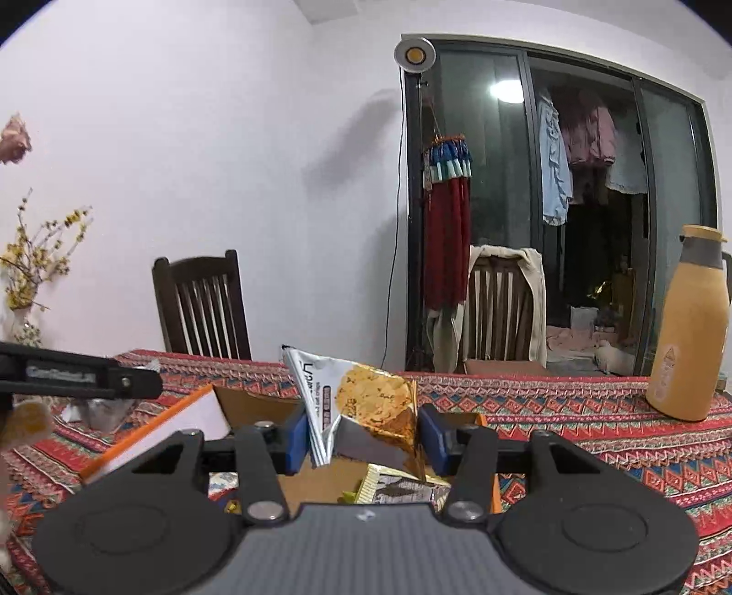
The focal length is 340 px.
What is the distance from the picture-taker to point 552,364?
2.591 metres

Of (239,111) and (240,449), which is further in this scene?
(239,111)

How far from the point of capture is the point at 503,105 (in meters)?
1.617

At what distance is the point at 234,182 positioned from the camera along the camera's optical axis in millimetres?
1158

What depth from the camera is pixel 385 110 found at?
1.634 metres

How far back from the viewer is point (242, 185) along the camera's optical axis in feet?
3.956

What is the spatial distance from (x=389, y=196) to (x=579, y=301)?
101.50 inches

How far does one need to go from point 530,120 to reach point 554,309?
6.841 feet

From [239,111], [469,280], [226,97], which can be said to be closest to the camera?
[226,97]

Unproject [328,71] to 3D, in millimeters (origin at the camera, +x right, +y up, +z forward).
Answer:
(-231, 1547, 1591)

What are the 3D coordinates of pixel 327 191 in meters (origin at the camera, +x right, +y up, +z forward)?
(-0.221, 0.776, 1.782)

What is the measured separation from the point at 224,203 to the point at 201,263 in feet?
0.924

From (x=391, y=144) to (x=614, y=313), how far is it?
9.956 ft

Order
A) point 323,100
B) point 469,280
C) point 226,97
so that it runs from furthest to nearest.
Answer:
point 323,100 > point 469,280 > point 226,97

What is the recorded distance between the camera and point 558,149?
1.962m

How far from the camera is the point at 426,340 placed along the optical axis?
1.696m

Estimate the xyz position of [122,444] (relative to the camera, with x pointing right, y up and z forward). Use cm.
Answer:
(-23.2, -10.8, 24.8)

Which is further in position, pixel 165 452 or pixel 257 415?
pixel 257 415

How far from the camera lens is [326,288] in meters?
1.912

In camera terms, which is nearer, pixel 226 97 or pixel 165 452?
pixel 165 452

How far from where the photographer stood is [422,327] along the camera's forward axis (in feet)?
5.467

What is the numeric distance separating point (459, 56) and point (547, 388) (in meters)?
2.105

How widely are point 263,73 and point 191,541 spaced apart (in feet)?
5.638
